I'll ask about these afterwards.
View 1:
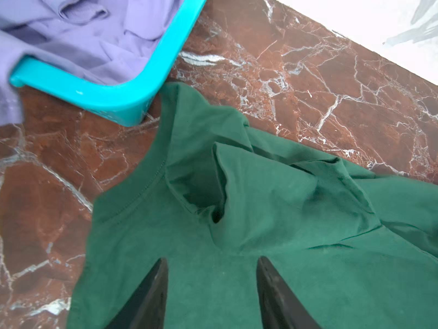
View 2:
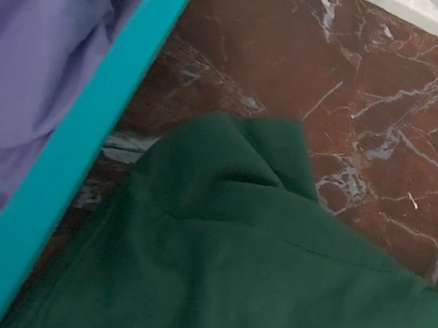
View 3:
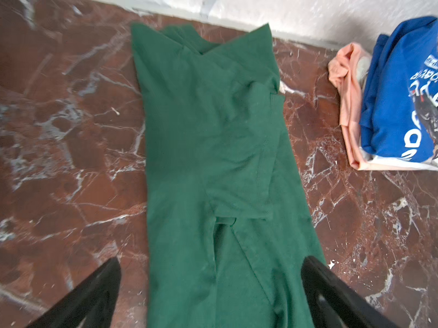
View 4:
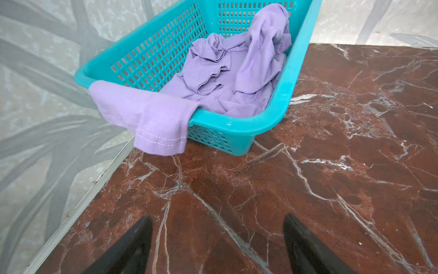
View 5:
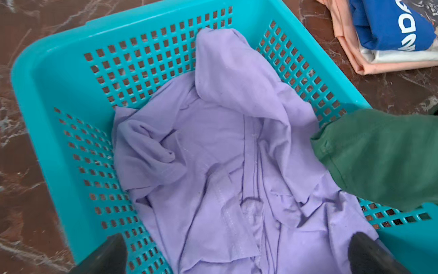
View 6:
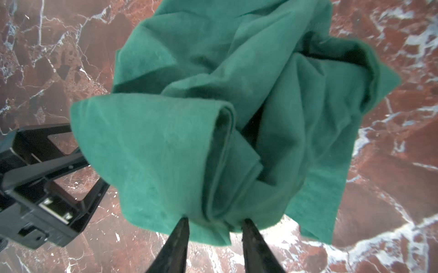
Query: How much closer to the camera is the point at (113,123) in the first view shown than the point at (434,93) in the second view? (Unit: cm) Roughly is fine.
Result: 12 centimetres.
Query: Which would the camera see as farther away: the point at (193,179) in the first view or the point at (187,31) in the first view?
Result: The point at (193,179) in the first view.
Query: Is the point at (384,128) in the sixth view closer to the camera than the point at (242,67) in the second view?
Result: Yes.
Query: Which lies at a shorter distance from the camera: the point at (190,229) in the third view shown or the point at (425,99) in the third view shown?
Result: The point at (190,229) in the third view shown.
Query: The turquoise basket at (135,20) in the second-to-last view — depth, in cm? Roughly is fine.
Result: 21 centimetres.
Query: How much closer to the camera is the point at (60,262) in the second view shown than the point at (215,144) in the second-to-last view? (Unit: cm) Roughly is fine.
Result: 5 centimetres.
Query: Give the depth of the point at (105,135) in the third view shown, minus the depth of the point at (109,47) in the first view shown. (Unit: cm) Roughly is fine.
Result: 3 centimetres.
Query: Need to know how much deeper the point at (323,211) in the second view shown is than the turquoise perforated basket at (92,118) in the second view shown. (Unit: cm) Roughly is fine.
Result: 10 centimetres.
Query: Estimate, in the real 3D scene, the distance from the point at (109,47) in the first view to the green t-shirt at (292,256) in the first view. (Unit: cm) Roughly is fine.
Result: 29 centimetres.
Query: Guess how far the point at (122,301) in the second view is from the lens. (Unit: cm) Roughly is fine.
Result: 24 centimetres.
